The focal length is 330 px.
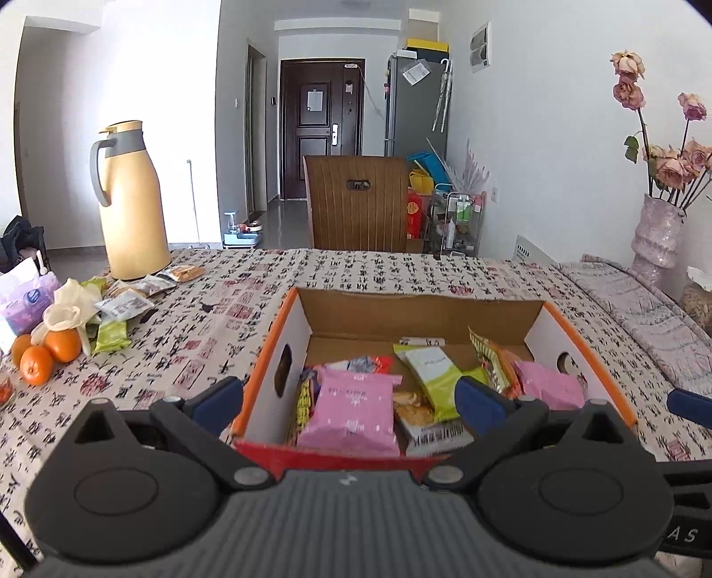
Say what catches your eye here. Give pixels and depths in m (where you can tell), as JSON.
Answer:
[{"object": "tissue pack", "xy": [22, 303]}, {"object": "green-white packet", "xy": [434, 371], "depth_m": 0.316}, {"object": "wooden chair", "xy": [356, 205], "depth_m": 1.174}, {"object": "pink packet", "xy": [349, 414], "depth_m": 0.242}, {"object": "open cardboard box", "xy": [423, 311], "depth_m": 0.393}, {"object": "tall yellow flask", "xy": [129, 200], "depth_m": 0.496}]

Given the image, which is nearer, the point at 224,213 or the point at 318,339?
the point at 318,339

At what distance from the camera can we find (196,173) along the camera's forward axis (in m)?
2.419

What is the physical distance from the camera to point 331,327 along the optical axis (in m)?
0.411

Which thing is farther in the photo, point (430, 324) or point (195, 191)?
point (195, 191)

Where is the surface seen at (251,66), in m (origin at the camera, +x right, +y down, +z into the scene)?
(-1.105, -2.581, 2.934)

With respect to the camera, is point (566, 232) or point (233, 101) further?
point (233, 101)

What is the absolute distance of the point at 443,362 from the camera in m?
0.332

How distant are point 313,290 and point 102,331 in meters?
0.301

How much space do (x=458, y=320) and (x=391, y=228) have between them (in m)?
0.886

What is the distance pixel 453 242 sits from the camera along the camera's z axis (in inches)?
82.72

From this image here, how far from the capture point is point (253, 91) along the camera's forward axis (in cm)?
328.1

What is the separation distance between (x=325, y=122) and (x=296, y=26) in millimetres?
1499

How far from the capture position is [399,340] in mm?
413

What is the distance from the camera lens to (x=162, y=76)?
1985 mm

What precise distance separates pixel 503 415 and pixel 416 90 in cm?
309.9

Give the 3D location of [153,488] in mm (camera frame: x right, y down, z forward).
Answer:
(-37, 36, 47)

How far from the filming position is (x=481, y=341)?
0.329 m
